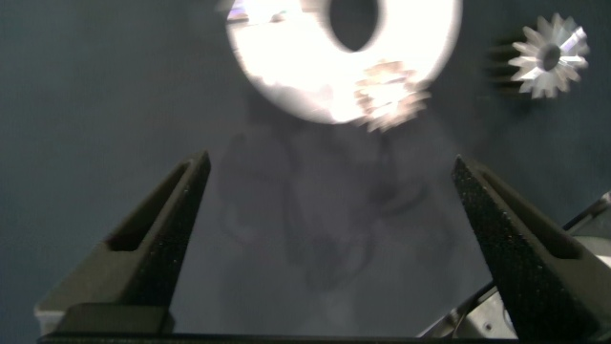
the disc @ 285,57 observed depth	20.2 centimetres
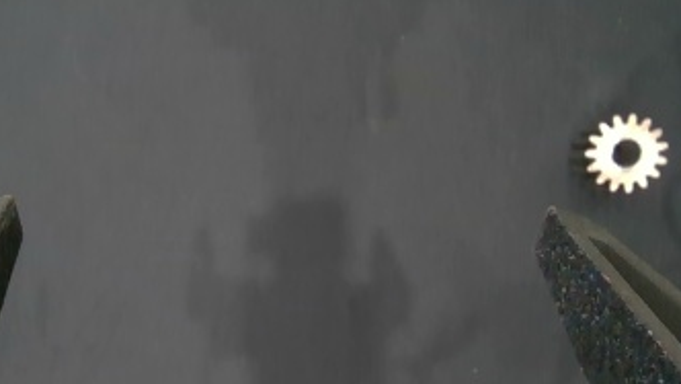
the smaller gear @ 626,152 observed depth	40.6 centimetres
